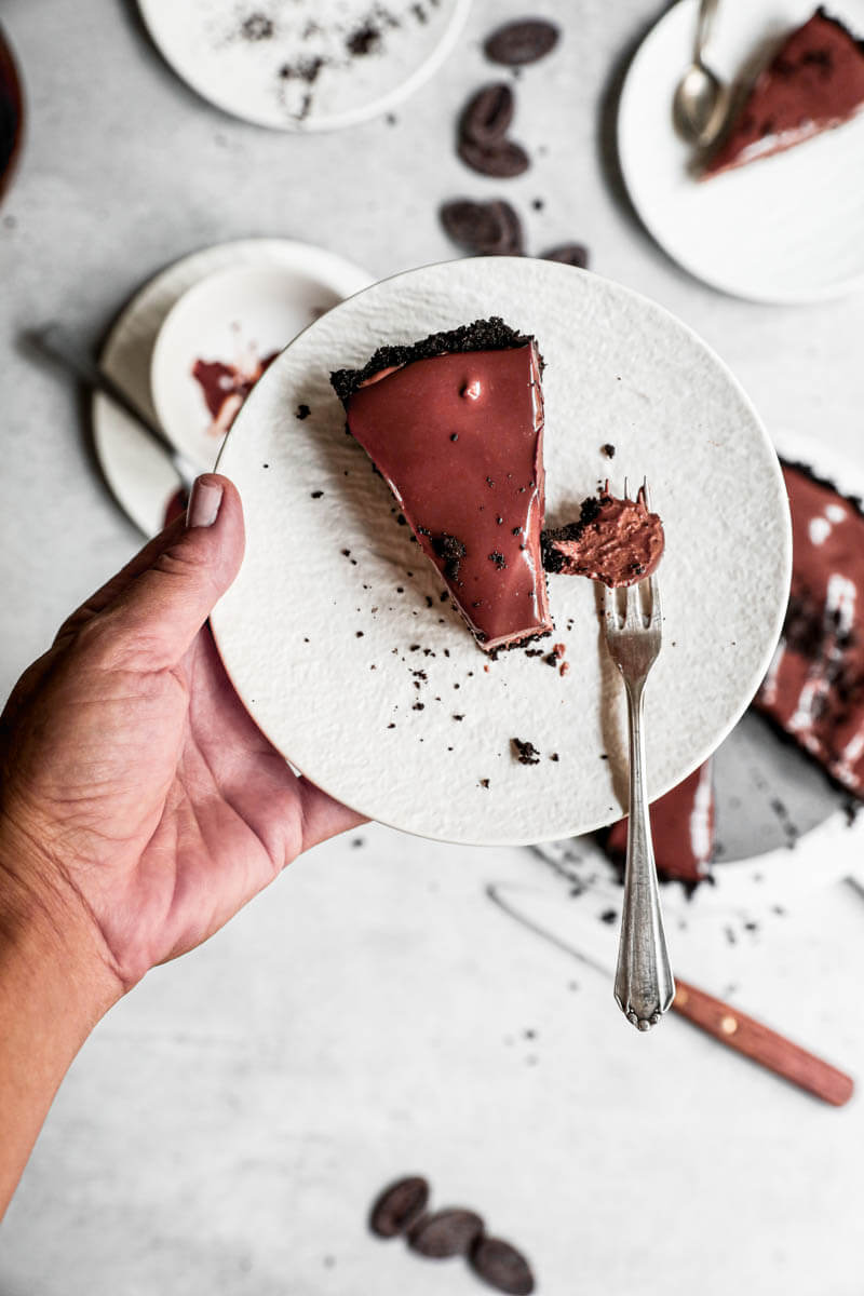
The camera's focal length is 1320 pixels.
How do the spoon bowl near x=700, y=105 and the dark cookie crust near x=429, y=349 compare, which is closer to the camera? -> dark cookie crust
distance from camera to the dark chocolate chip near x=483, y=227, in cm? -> 58.2
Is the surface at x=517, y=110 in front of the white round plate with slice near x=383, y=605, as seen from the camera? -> no
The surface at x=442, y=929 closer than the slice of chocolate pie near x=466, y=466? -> no
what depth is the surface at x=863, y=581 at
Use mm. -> 576
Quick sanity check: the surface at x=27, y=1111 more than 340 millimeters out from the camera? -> yes
